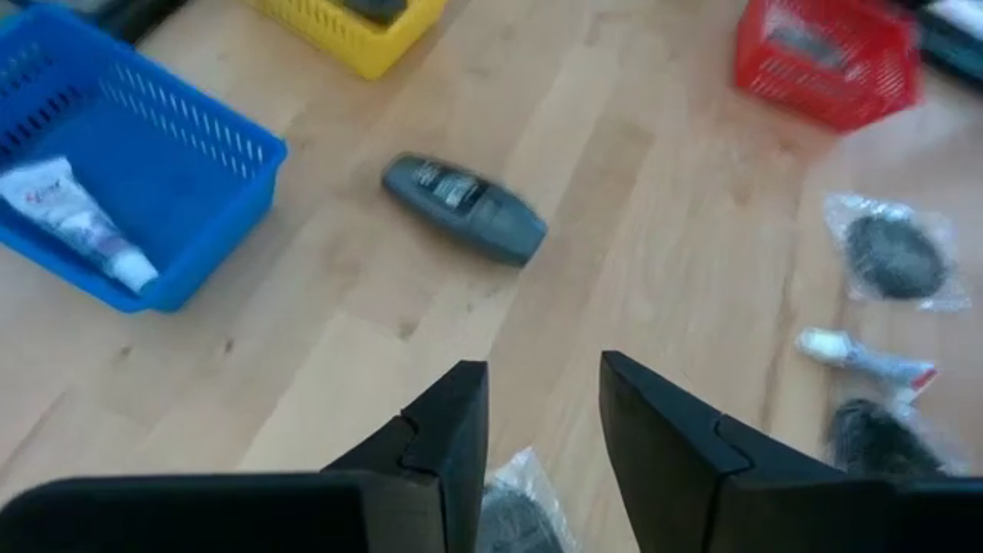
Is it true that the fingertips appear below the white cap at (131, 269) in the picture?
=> yes
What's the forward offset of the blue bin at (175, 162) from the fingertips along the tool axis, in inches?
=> about 8.4 in
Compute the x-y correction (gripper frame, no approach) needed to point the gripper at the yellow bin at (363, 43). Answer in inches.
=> left by 4.0 in, up by 3.6 in
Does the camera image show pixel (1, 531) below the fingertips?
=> yes
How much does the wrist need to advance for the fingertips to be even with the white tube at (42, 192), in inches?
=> about 6.6 in
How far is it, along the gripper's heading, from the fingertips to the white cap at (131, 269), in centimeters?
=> about 14.8 cm
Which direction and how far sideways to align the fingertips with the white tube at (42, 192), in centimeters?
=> left by 25.5 cm
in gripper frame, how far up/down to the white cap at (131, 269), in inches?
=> down by 1.1 in
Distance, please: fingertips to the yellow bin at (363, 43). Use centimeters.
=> about 30.4 cm
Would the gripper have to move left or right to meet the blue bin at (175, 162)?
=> left
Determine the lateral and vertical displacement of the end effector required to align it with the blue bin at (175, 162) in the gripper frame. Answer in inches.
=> left by 8.2 in, up by 0.8 in
